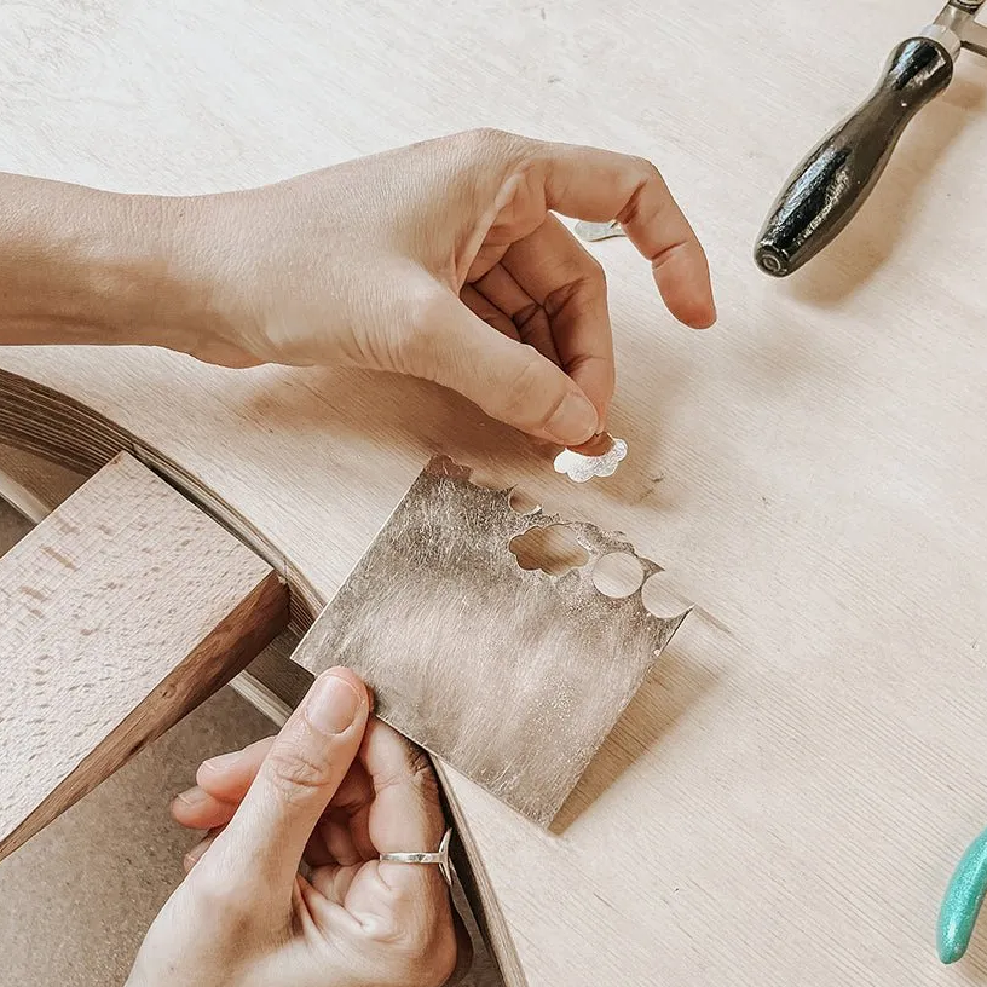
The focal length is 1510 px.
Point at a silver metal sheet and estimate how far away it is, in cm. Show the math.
Pixel: (489, 639)
Edges: (369, 548), (605, 733)
Size in pixels = √((605 − 369)² + (733 − 548)²) = 300 px
Real size ≈ 7.7 cm
Depth = focal length × real size / size in pixels = 1510 × 7.7 / 300 = 38.8 cm
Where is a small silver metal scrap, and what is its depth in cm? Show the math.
Pixel: (592, 460)
Edges: (557, 469), (627, 450)
Size in pixels = √((627 − 557)² + (469 − 450)²) = 73 px
Real size ≈ 2.0 cm
Depth = focal length × real size / size in pixels = 1510 × 2.0 / 73 = 41.4 cm
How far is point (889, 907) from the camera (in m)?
0.367
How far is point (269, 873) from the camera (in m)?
0.398
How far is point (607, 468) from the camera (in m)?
0.409
